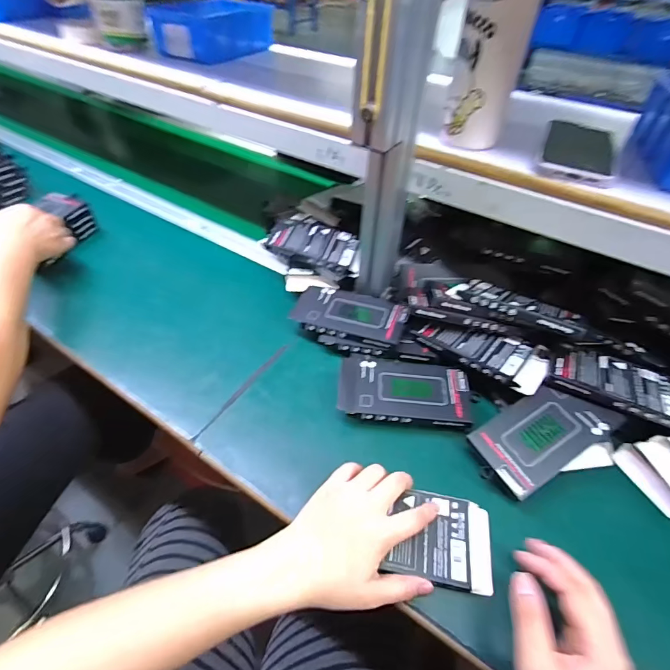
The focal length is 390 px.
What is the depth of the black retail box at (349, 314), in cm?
53.9
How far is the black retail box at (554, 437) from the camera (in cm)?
42.0
